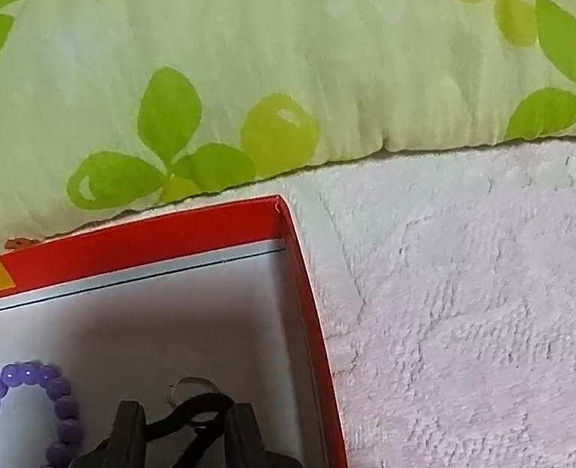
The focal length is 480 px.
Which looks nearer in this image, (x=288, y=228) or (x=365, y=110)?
(x=288, y=228)

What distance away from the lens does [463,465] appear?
0.445 feet

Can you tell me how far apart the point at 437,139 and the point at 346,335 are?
113 millimetres

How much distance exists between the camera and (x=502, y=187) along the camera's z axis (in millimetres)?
219

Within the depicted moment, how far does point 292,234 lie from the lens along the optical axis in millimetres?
170

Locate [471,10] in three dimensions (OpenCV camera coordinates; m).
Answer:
(0.092, -0.106, 0.197)

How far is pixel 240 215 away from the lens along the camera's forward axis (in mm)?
183

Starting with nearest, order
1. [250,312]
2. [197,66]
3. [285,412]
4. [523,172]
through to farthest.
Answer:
[285,412]
[250,312]
[197,66]
[523,172]

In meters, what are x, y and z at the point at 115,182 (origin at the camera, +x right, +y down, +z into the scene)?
(-0.079, -0.025, 0.209)

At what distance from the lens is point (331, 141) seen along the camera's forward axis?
0.718 feet

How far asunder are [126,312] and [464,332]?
0.436ft

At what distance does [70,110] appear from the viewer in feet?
0.649

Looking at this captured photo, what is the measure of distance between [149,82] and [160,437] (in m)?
0.146

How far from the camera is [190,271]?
0.189 metres

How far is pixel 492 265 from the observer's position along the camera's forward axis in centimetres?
18.9

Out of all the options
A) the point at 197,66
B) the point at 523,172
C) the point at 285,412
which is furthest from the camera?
the point at 523,172

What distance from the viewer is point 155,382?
0.520ft

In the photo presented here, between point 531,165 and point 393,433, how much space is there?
163 millimetres

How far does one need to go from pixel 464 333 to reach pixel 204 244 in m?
0.108

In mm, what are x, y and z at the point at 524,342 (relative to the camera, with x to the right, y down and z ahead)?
(93, 38, 164)

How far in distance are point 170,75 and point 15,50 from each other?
8.7 centimetres

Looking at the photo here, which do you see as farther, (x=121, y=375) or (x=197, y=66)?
(x=197, y=66)

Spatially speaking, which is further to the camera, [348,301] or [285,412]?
[348,301]
